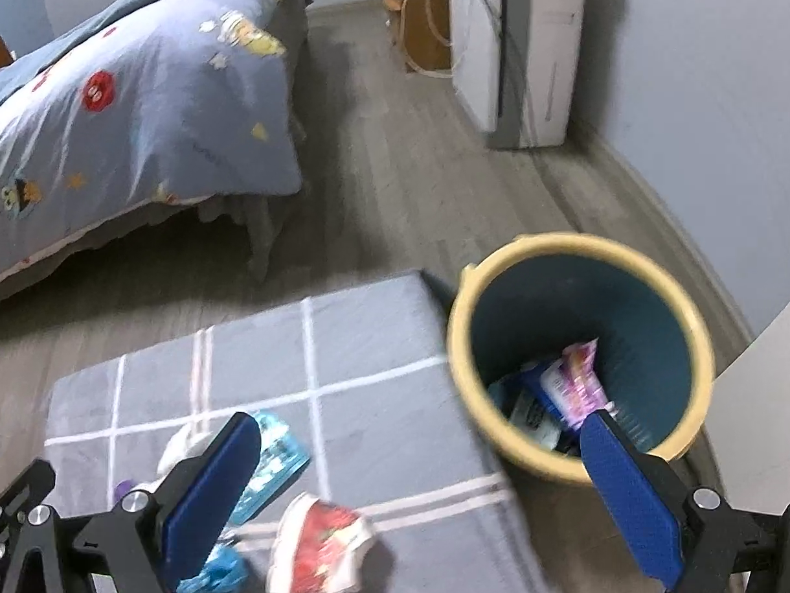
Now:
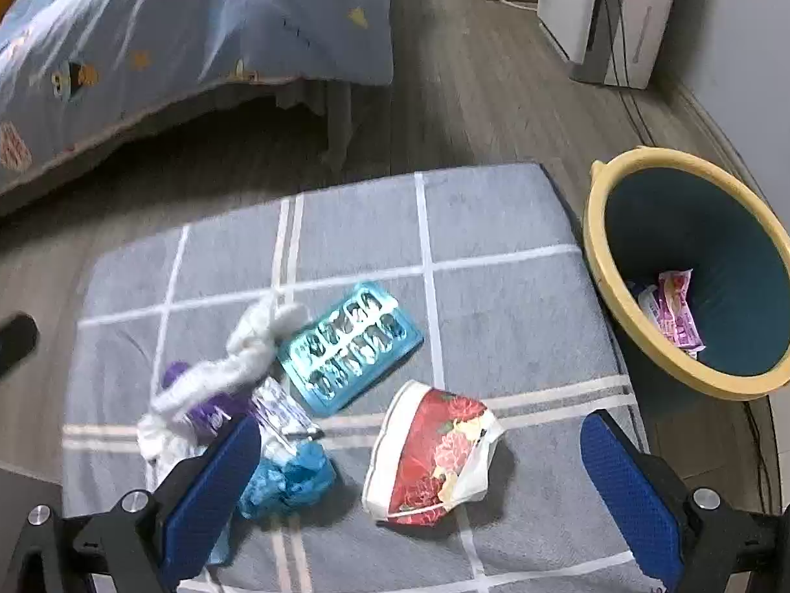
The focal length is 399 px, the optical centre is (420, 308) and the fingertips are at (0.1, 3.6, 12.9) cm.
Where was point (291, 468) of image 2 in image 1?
[211, 568]
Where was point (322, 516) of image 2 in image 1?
out of view
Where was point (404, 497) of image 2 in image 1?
[298, 589]
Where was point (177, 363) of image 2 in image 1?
[123, 482]
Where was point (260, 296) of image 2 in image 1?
[183, 423]
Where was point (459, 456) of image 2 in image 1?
[336, 557]
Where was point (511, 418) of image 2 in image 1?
[385, 522]
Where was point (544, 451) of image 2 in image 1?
[418, 547]
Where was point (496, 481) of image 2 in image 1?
[376, 574]
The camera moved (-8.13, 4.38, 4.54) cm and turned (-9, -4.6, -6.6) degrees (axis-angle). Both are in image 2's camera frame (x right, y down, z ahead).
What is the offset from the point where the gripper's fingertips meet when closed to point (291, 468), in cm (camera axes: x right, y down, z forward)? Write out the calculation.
Match in image 1: (211, 568)
Lens distortion: too large to triangulate
Depth by eye ≈ 22.2 cm
Right of the camera ≈ -7.9 cm
Down from the camera ≈ 9.9 cm
Offset = (right, down, depth) - fingertips = (-7.9, 9.9, 22.2) - (0.1, 3.6, 12.9) = (-8.0, 6.3, 9.3) cm
Is that point where the fingertips would close? no
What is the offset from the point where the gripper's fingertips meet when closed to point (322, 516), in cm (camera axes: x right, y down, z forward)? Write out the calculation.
Match in image 1: out of view, so can't triangulate
Depth by eye ≈ 23.8 cm
Right of the camera ≈ -6.6 cm
Down from the camera ≈ 14.1 cm
Offset = (right, down, depth) - fingertips = (-6.6, 14.1, 23.8) - (0.1, 3.6, 12.9) = (-6.7, 10.5, 10.9) cm
Is that point where the fingertips would close? no
